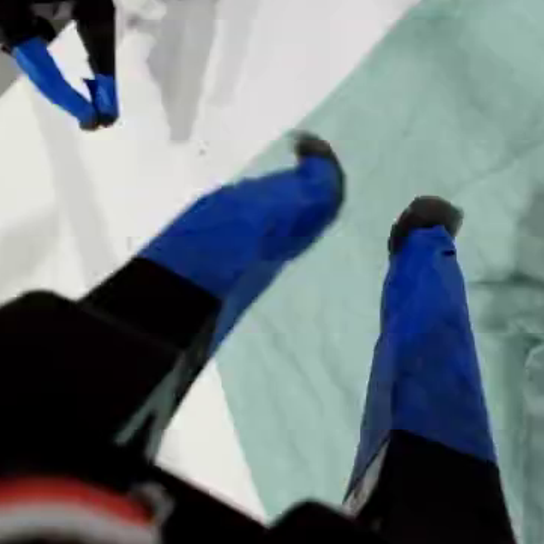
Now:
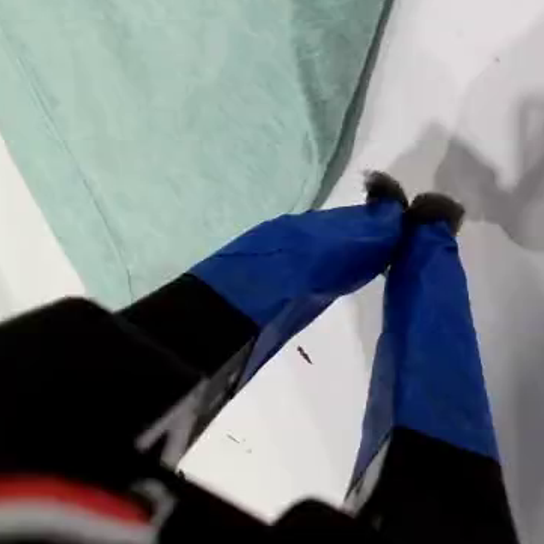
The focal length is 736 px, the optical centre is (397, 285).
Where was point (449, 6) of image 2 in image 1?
out of view
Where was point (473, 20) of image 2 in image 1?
out of view
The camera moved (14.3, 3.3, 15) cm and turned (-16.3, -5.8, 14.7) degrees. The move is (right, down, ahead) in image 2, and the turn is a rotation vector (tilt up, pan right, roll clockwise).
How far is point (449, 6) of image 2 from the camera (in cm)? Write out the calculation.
Same point in image 1: out of view, so can't triangulate
Estimated depth ~ 16.0 cm
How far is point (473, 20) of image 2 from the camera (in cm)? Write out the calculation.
Same point in image 1: out of view, so can't triangulate
Estimated depth ~ 15.8 cm
